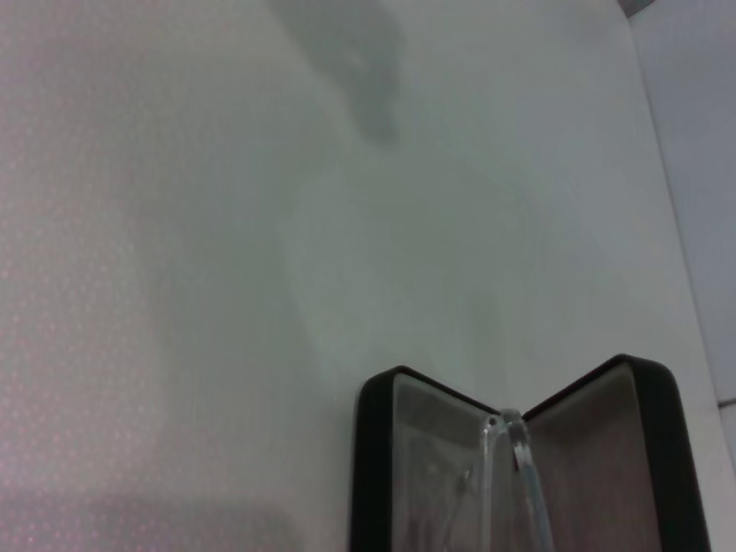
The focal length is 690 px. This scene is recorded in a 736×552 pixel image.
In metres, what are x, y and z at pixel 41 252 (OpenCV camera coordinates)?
(-0.080, -0.006, 0.169)

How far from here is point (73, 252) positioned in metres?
0.175

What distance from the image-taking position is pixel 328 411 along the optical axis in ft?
0.691

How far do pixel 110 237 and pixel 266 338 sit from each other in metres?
0.051

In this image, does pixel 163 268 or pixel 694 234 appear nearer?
pixel 163 268

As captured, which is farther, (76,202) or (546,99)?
(546,99)

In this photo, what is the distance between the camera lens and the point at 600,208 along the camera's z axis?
1.339 ft

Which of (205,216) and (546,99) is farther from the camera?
(546,99)

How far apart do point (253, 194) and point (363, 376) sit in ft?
0.223

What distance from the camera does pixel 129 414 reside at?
169 mm

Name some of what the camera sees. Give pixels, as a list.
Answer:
- clear glasses (520, 469)
- black glasses case (380, 461)

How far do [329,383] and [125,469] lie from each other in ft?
0.224

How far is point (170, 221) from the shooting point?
7.74 inches

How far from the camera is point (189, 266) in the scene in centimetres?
19.7

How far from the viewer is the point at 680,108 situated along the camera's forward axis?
52.5 centimetres

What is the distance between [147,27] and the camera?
20.9cm

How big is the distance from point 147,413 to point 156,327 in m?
0.024

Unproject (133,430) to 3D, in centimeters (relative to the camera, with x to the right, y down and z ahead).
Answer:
(-5.8, 3.7, 16.8)
